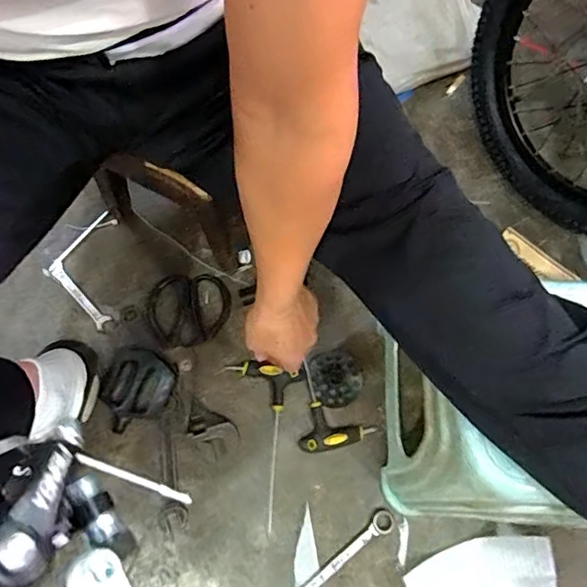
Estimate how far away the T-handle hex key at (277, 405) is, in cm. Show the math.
Edge pixels: (229, 365), (269, 537)
Actual size across the view ≈ 22.9 cm
Size in pixels = √((269 - 229)² + (537 - 365)²) = 177 px
Focal length ≈ 520 px
Distance = focal length · actual size / size in pixels = 520 · 22.9 / 177 = 67.3 cm
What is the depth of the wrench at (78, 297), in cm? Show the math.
Edge pixels: (50, 265), (107, 326)
Actual size across the view ≈ 12.2 cm
Size in pixels = √((107 - 50)² + (326 - 265)²) = 83 px
Distance = focal length · actual size / size in pixels = 520 · 12.2 / 83 = 76.4 cm
